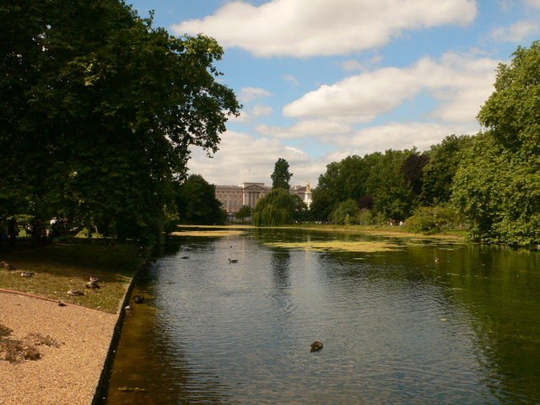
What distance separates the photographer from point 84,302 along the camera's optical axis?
14.6m

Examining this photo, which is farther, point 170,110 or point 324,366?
point 170,110

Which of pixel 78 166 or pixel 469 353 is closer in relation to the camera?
pixel 469 353

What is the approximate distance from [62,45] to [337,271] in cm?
1830

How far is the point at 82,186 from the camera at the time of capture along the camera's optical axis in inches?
779

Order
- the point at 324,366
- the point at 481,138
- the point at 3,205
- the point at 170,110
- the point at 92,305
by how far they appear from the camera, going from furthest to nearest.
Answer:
the point at 481,138 > the point at 170,110 > the point at 3,205 > the point at 92,305 > the point at 324,366

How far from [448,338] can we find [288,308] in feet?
19.5

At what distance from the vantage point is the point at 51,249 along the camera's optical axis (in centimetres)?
2586

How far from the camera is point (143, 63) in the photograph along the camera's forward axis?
65.1 ft

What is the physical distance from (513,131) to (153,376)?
4328cm

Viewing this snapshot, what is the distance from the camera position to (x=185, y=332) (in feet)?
45.3

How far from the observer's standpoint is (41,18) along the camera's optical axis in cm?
2108

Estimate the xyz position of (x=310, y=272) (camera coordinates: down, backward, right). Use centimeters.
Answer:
(404, -2694, 230)

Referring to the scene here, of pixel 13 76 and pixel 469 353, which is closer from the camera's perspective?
pixel 469 353

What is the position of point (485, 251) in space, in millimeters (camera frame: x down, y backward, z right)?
(4267, -41344, 18959)

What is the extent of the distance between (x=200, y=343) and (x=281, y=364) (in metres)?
2.64

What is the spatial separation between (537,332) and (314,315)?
6803 millimetres

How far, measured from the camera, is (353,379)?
10312 millimetres

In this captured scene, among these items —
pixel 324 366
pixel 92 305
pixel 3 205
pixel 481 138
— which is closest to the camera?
pixel 324 366

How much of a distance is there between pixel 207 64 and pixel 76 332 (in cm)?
1658

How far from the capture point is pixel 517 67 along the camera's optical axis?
44.4m

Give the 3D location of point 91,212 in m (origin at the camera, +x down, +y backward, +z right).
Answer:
(0.41, -19.81, -7.52)

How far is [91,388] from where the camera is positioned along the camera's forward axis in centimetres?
829
